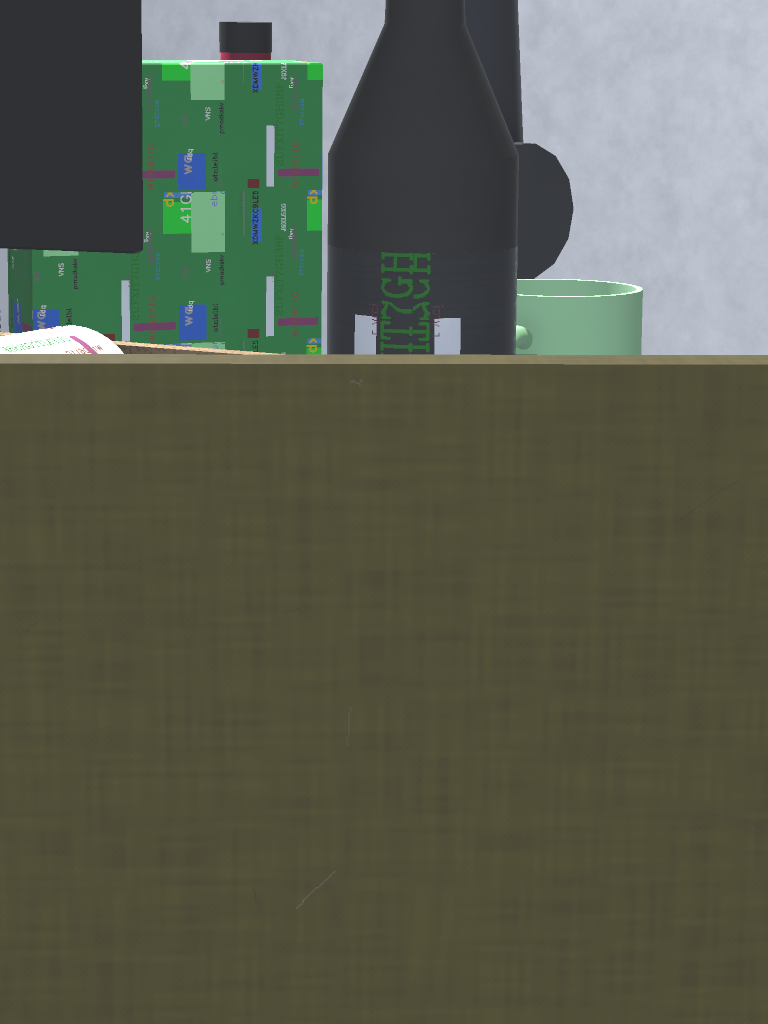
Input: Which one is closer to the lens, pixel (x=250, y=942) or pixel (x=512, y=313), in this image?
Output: pixel (x=250, y=942)
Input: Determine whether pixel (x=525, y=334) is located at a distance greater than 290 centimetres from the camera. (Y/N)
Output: N
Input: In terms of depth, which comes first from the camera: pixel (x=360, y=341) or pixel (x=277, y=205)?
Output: pixel (x=360, y=341)
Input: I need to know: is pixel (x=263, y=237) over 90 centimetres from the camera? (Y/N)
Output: Y
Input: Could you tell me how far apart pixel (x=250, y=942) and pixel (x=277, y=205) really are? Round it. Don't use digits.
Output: seventy-seven centimetres
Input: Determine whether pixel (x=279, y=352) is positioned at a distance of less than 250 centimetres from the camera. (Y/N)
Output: Y
